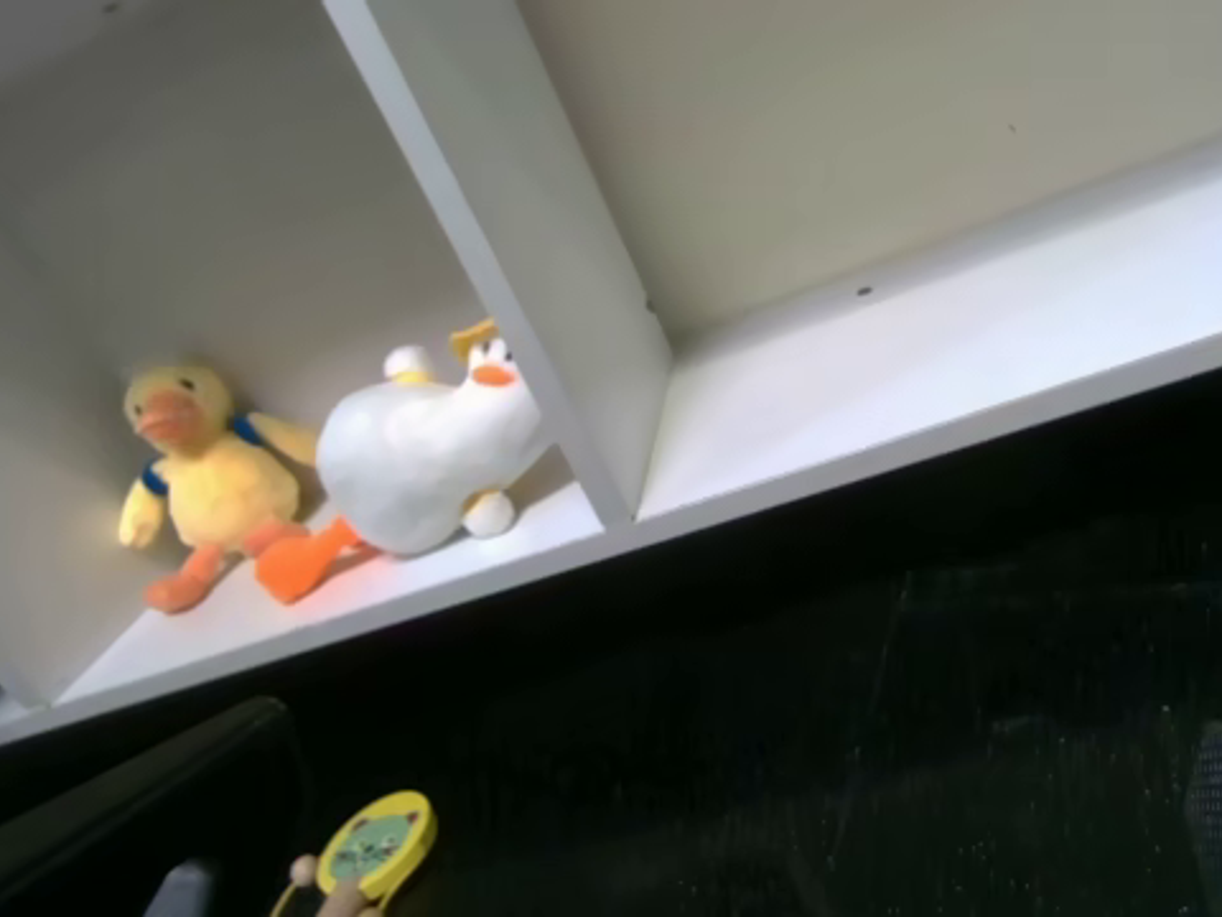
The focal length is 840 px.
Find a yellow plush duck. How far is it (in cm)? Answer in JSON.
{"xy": [230, 492], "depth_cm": 44.5}
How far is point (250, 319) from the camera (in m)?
0.457
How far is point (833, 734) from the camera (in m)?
0.313
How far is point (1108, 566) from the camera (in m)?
0.326
